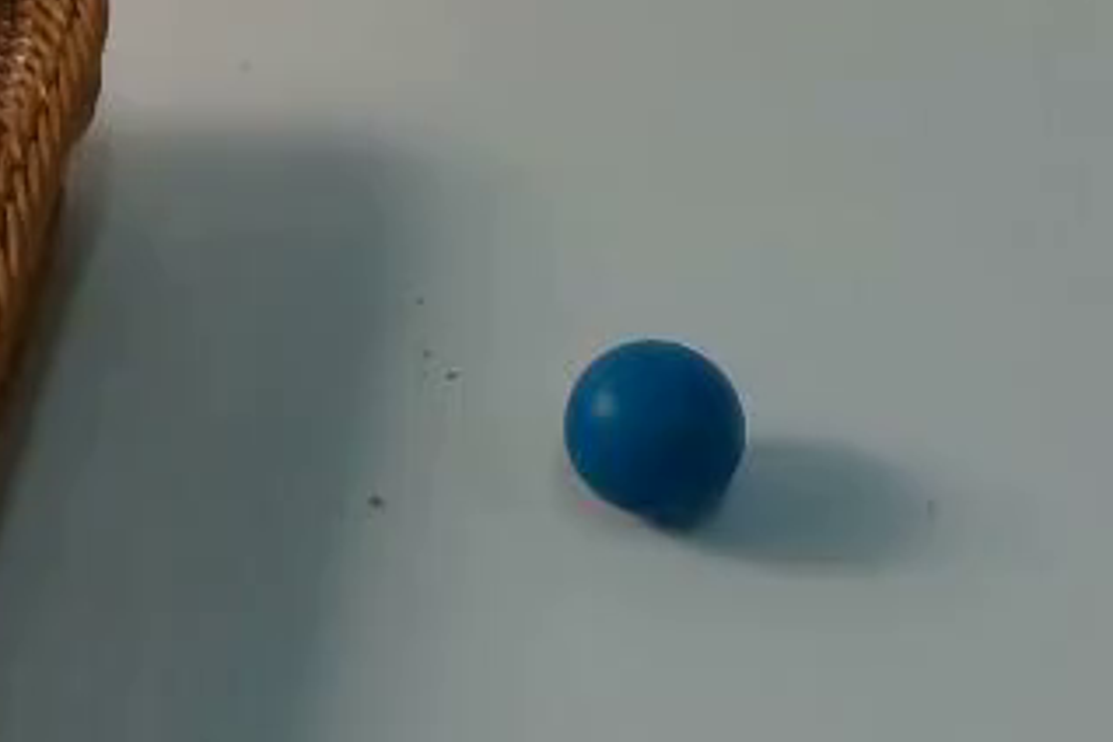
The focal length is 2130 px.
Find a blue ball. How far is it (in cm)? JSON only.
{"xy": [659, 428], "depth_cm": 48.3}
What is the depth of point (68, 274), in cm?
57.9
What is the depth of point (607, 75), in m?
0.629
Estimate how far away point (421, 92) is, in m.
0.627
